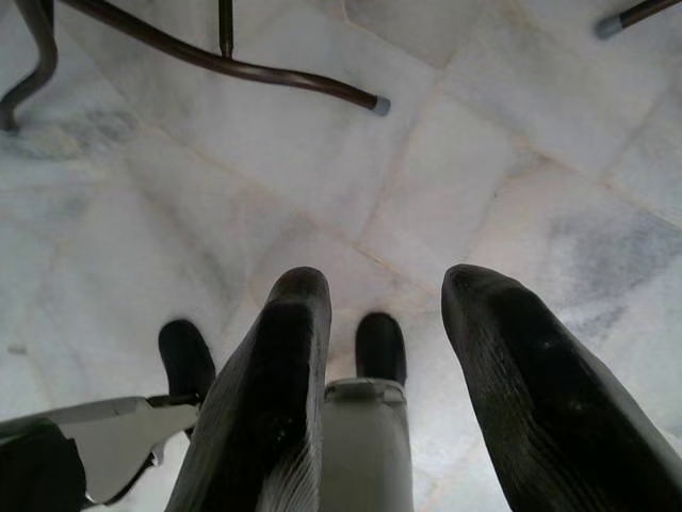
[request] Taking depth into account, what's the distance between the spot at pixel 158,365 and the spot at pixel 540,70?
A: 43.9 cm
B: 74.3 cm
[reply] B
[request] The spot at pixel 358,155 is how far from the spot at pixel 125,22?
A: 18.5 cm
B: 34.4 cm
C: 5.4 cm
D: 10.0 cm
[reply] B
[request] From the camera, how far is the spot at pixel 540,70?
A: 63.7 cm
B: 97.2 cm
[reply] A
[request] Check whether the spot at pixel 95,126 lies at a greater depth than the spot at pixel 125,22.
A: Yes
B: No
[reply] A
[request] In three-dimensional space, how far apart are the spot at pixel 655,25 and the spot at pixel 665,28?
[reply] 1.4 cm
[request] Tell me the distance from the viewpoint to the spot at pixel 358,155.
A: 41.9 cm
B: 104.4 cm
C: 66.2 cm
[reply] C
